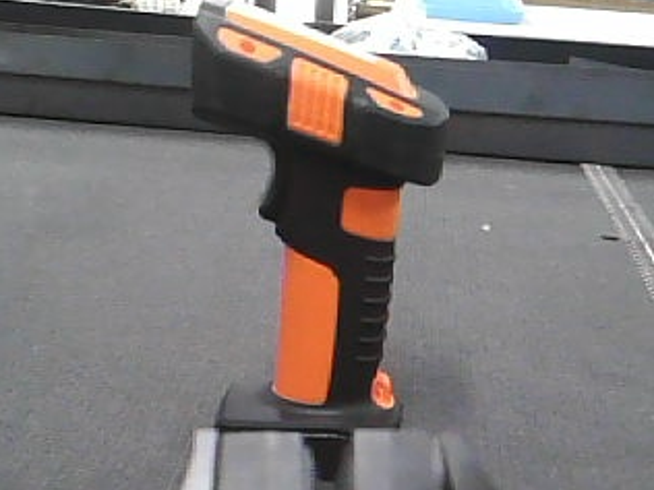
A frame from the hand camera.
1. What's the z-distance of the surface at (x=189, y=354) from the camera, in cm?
52.8 cm.
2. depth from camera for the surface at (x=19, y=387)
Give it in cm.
48.6 cm.
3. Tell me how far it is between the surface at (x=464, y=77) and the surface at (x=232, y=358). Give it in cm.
47.6 cm.
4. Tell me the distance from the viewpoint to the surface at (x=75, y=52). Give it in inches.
37.6 in.
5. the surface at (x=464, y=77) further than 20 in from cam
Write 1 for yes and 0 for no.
1
